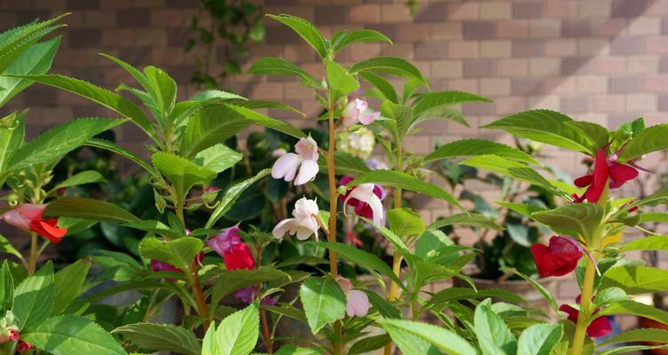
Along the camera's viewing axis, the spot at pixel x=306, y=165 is 75.3 cm out.
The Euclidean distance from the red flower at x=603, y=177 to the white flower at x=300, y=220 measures 23.2 cm.
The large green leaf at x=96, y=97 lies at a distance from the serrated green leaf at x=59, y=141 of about 4.3 cm.
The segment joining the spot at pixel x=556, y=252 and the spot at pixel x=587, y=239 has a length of 2.8 cm.
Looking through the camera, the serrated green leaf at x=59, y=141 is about 73.8 cm away.
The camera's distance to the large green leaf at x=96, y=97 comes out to 73.5 cm.
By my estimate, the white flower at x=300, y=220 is 77.1 cm from the camera.
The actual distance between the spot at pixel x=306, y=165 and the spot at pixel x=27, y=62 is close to 26.2 cm.
